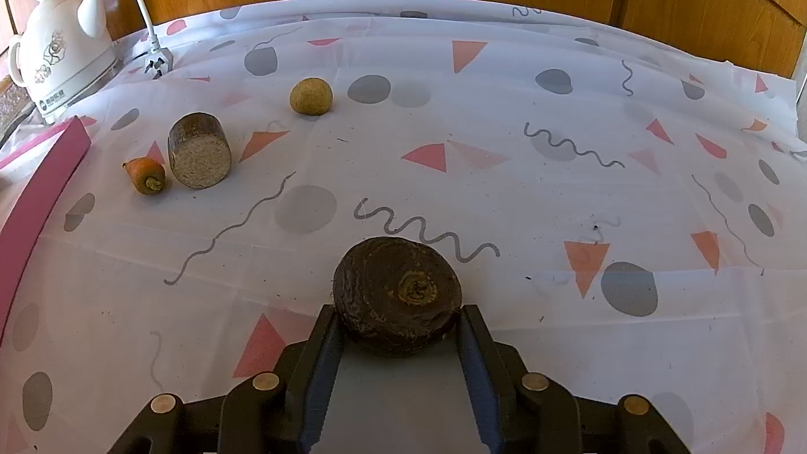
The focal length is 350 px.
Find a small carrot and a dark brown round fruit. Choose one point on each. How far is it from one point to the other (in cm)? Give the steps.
Small carrot: at (147, 173), depth ≈ 15.8 cm
Dark brown round fruit: at (395, 290), depth ≈ 10.9 cm
Difference in the image plane ≈ 14.5 cm
Depth difference = 15.8 - 10.9 = 4.9 cm
Distance = √(difference in the image plane² + depth difference²) = √(14.5² + 4.9²) = 15.3 cm
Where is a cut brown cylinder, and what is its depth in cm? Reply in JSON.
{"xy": [198, 145], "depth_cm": 15.6}
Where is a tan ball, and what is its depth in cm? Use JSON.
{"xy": [313, 96], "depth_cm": 20.8}
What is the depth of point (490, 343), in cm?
9.3
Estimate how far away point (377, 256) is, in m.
0.116
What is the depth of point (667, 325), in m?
0.113
